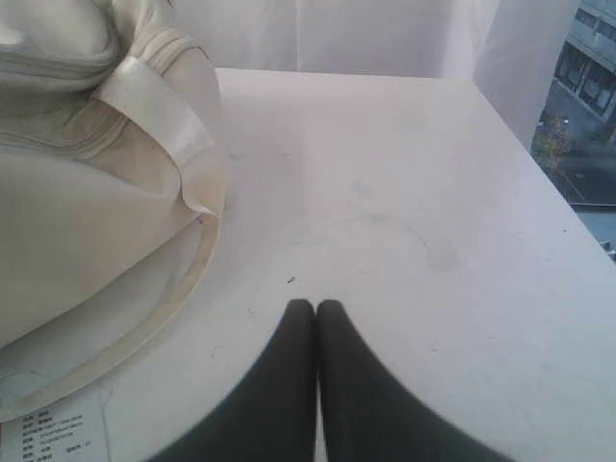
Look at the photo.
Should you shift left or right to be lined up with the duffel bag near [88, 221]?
left

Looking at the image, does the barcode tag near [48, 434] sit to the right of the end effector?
no

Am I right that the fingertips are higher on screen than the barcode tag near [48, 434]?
yes

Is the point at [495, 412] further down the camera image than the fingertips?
yes

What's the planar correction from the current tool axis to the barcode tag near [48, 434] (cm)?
13.6 cm to the left, 12.4 cm down

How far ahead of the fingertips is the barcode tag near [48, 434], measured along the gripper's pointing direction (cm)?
9.6 cm

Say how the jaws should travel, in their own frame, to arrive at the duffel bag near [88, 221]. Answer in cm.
12.4 cm to the left, 2.6 cm down, 15.2 cm forward

